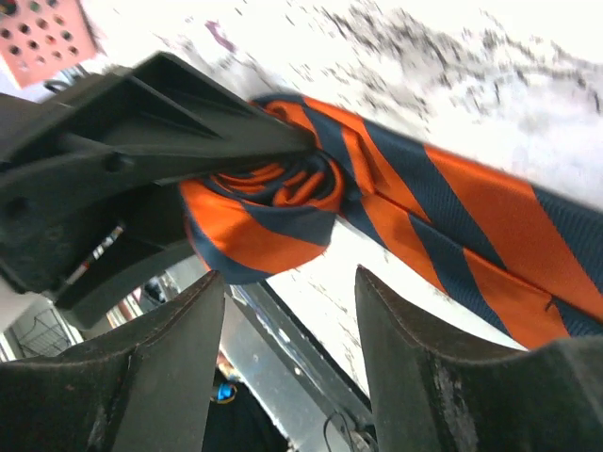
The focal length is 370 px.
I'd like the distance from the camera to pixel (317, 191).
(1) 6 in
(2) 4 in
(3) 2 in
=> 1
What's the depth of pixel (569, 326) in this frame?
(1) 4 in
(2) 1 in
(3) 3 in
(4) 2 in
=> 1
What is the depth value of pixel (184, 28)?
(1) 17 in
(2) 9 in
=> 2
how far is it pixel (569, 326) to pixel (184, 28)
(1) 19 in
(2) 2 in
(3) 5 in
(4) 9 in
=> 4
If I drew a straight line from pixel (255, 364) to pixel (317, 191), how long would it be?
(1) 21 in
(2) 12 in
=> 1
